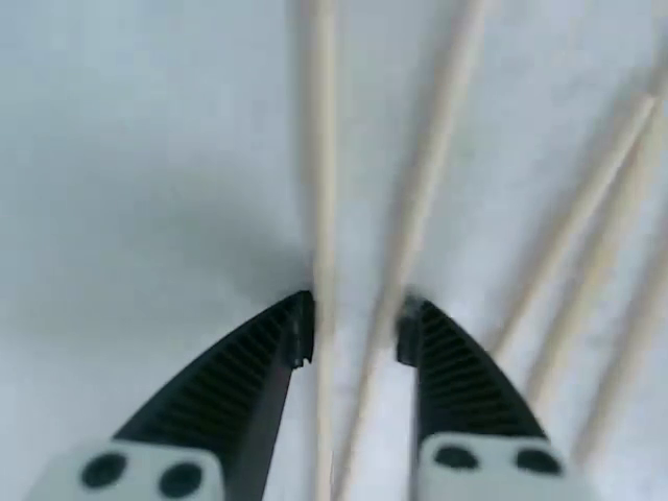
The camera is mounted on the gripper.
Q: In this picture, how far from the camera is point (408, 343)?
A: 5.0 in
Q: Judging from the image, how far is point (578, 108) from point (357, 271)?
A: 2.8 in
Q: whats closer to the camera point (633, 474) or point (445, 360)
A: point (445, 360)
Q: How far back from the lens is point (16, 79)?
A: 4.6 in
Q: Point (578, 108) is less than 10 in from camera, true?
A: yes
Q: Estimate the camera's range to point (357, 271).
A: 5.4 in
Q: What's the z-distance of point (579, 418) from the camera?
A: 6.2 in
